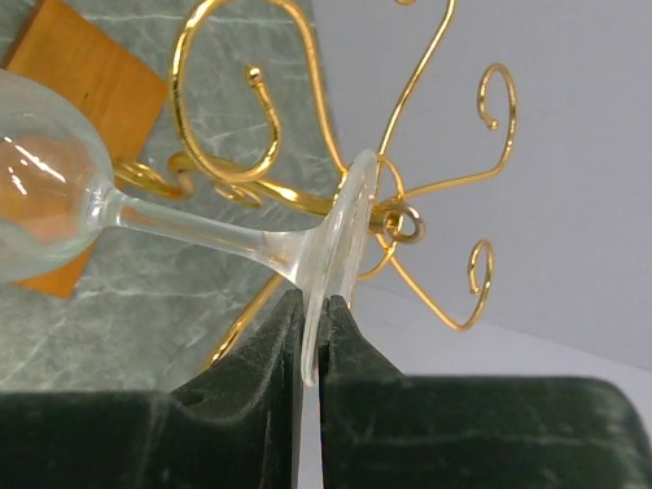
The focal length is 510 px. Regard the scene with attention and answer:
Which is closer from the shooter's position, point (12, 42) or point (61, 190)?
point (61, 190)

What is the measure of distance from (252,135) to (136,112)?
6.10 inches

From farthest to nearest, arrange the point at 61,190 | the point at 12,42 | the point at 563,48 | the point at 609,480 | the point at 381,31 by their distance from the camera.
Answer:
the point at 381,31, the point at 563,48, the point at 12,42, the point at 61,190, the point at 609,480

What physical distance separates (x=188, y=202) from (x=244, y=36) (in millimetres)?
188

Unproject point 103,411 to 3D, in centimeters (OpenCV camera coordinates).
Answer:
(-1.6, 1.2, 3.6)

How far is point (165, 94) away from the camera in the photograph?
18.35 inches

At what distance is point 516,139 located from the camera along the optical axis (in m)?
0.532

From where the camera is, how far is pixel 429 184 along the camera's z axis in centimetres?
63.2

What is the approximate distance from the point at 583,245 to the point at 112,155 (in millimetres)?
477

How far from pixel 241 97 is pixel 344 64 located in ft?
0.483

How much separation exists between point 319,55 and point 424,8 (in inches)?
6.50

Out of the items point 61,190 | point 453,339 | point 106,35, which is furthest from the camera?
point 453,339

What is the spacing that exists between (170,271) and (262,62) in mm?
252

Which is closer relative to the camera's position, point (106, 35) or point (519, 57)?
point (106, 35)

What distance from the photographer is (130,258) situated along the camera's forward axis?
49.7 cm

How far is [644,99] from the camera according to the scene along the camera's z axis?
17.18 inches

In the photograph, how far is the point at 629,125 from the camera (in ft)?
1.492

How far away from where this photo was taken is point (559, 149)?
1.662 feet

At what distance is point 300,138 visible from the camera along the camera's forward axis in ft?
2.105

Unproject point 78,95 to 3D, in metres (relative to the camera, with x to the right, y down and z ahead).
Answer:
(-0.199, -0.120, 0.409)

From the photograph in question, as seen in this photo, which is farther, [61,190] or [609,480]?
[61,190]

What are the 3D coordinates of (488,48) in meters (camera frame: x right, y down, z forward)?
(0.162, -0.196, 0.503)

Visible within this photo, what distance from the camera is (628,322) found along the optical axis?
54.5 centimetres
